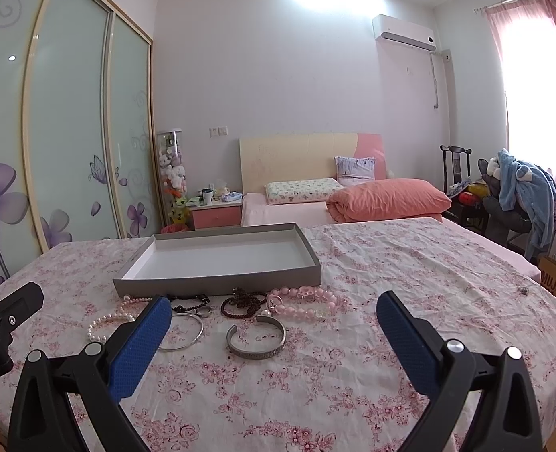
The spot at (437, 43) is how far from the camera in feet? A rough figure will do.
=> 7
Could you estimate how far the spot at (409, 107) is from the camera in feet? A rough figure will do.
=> 8
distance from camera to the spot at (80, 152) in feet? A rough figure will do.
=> 4
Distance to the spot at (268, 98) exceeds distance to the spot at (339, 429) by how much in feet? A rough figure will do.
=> 7
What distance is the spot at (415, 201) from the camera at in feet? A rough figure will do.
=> 4
